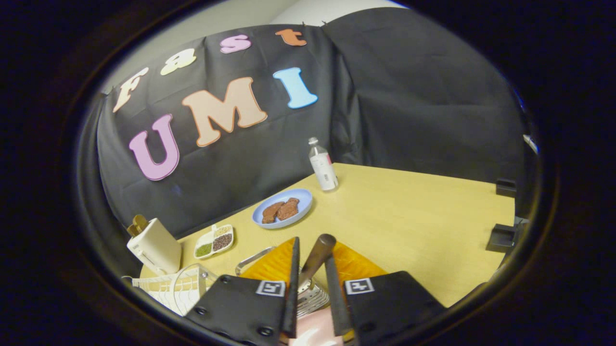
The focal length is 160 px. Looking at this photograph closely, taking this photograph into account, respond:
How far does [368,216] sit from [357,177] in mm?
267

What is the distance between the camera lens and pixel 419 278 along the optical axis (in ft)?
0.466

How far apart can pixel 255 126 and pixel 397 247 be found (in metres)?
0.800

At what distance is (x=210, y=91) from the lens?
566 mm

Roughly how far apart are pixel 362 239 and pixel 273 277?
0.833 feet

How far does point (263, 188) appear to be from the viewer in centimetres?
79.0

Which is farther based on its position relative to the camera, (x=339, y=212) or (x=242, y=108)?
(x=242, y=108)

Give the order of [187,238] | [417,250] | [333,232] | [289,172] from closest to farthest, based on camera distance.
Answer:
[417,250]
[333,232]
[187,238]
[289,172]

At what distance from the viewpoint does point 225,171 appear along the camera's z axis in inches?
26.96

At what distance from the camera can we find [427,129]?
670 millimetres

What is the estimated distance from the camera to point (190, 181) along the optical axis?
0.601 meters

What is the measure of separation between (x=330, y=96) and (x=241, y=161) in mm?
689

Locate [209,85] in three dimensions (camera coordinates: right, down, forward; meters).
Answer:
(-0.542, -0.571, 0.554)

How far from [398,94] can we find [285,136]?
74.8 centimetres

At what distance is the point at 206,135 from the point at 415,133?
1.132 meters

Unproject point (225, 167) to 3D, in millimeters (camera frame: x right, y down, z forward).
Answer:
(-417, -66, 682)

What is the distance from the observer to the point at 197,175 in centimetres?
61.5

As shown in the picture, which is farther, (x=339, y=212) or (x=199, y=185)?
(x=199, y=185)

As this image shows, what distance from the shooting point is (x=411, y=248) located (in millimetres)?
207

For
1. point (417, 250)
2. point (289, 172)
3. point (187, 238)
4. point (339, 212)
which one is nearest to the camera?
point (417, 250)

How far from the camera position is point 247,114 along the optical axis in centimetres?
69.1

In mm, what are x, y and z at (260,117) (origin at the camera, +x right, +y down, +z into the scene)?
(-262, -365, 724)

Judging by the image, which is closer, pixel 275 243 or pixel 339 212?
pixel 275 243
